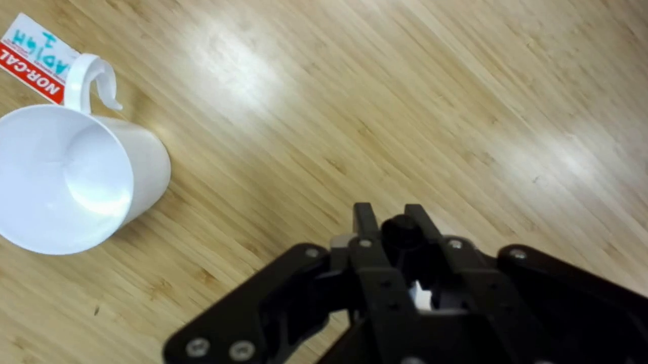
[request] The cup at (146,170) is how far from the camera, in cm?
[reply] 21.3 cm.
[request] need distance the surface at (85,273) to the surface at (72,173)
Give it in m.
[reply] 0.074 m.
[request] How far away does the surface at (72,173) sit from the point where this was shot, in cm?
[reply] 24.6 cm.
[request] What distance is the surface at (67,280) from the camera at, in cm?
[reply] 26.4 cm.
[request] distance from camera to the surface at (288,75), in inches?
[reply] 10.4 in.
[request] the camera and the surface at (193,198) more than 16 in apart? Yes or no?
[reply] No.
